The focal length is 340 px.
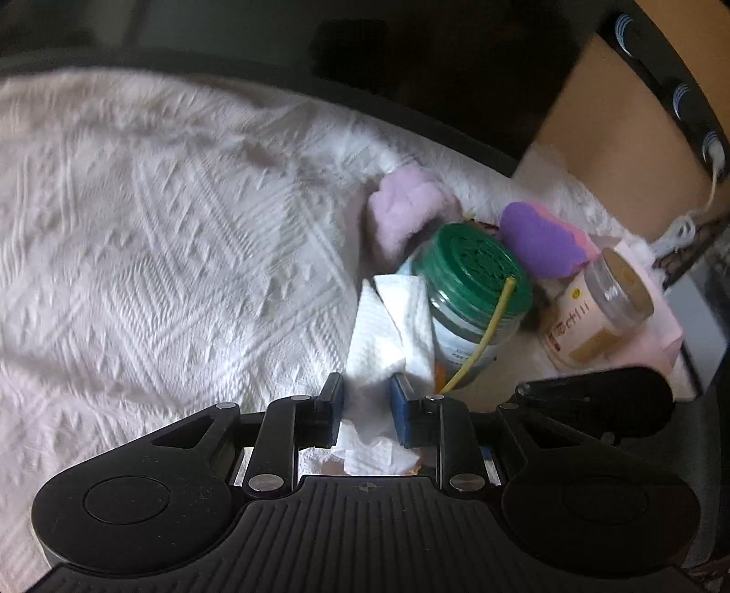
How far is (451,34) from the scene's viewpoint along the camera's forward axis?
18.2 centimetres

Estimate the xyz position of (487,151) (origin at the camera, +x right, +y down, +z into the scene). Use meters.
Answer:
(0.092, -0.123, 0.250)

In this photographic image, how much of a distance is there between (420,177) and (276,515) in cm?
20.4

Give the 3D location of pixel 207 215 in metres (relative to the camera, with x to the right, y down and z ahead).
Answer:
(-0.087, -0.043, 0.156)

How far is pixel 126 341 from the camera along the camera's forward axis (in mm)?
118

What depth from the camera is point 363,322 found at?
15.8 cm

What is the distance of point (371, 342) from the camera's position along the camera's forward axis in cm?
14.9

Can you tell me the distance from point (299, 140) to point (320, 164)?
0.130ft

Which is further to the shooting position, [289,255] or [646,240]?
[646,240]

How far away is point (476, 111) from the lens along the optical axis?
0.747 feet

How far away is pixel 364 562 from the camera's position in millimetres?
40

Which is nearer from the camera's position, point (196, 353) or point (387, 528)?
point (387, 528)

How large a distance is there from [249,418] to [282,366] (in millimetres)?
60

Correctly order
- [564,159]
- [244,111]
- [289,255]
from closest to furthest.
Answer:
[289,255]
[244,111]
[564,159]

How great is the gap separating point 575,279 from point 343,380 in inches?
8.41

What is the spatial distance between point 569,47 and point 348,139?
8.49 inches

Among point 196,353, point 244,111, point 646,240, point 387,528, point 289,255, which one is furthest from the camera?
point 646,240

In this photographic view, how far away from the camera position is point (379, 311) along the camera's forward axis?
159 mm

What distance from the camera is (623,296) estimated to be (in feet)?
0.667

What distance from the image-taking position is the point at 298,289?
16.1 cm

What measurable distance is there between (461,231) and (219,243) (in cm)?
12.5

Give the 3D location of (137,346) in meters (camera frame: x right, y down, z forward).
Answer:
(-0.104, 0.020, 0.120)

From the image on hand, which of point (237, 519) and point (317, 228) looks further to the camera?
point (317, 228)
